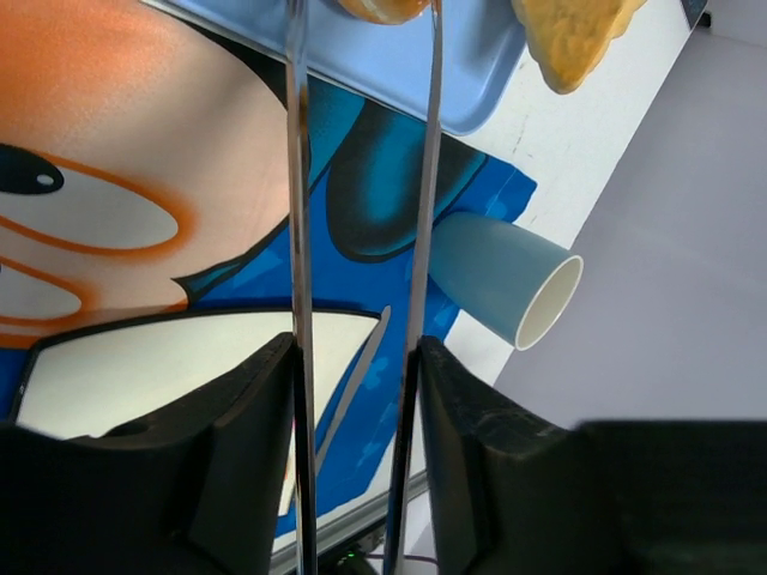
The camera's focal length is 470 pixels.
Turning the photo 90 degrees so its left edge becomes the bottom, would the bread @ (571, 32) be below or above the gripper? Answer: above
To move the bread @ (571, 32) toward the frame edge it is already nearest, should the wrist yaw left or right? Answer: left
